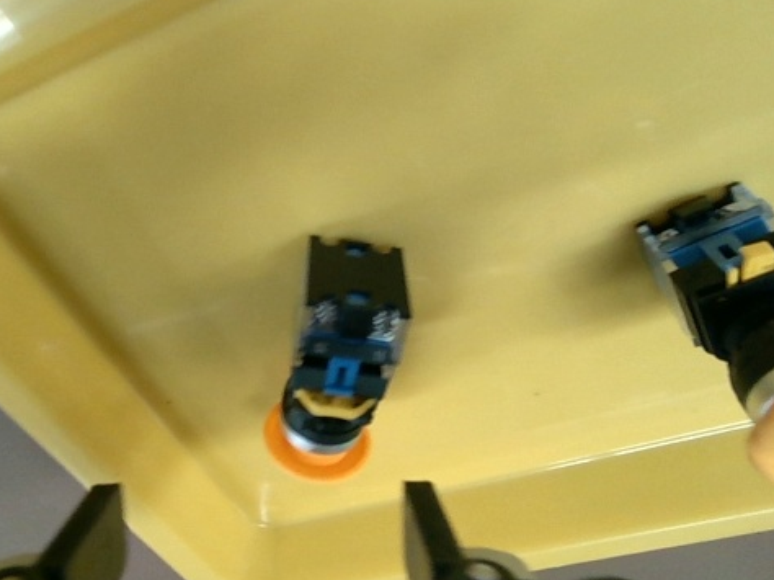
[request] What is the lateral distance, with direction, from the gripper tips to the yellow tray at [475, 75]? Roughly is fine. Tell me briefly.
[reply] 6 centimetres right, roughly.
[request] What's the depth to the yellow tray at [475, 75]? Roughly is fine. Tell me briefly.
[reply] Maybe 16 centimetres.
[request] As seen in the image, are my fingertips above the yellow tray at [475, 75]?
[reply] No.
